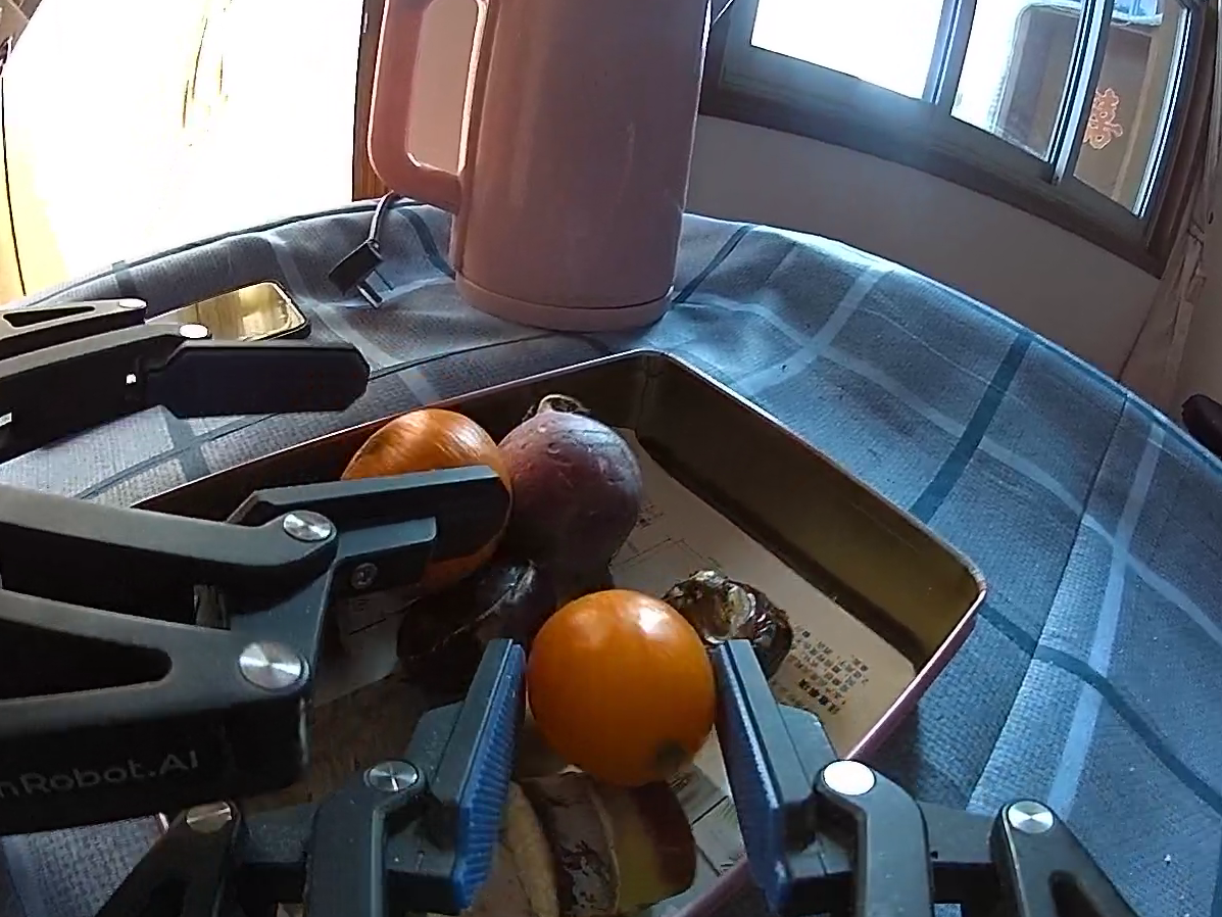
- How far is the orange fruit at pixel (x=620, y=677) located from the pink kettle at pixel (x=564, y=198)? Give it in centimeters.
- About 28.2 centimeters.
